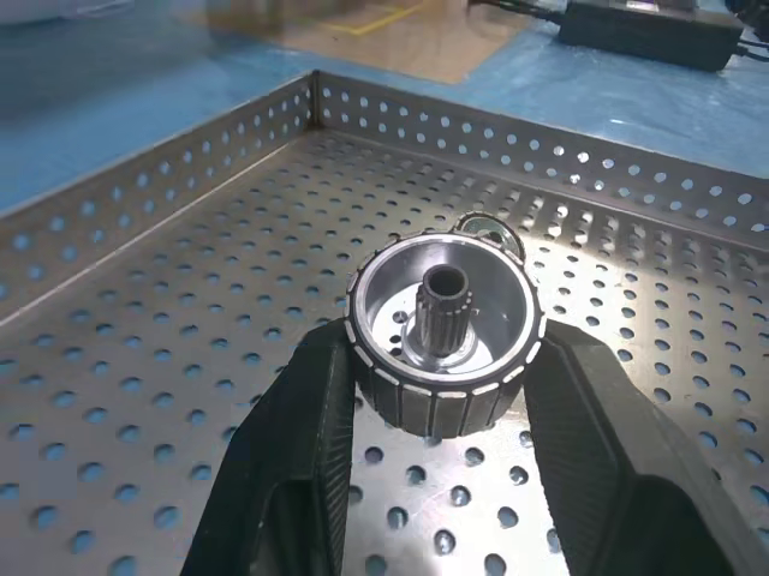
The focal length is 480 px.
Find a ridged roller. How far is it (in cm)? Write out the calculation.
Pixel: (446, 329)
Edge pixels: (441, 358), (444, 264)
Apparent size = √((444 − 441)² + (358 − 264)²) = 94 px
Physical size ≈ 1.8 cm
Distance from the camera = focal length × physical size / apparent size = 480 × 1.8 / 94 = 9.2 cm
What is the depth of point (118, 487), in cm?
14.0
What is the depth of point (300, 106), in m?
0.32
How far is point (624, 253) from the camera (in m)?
0.25
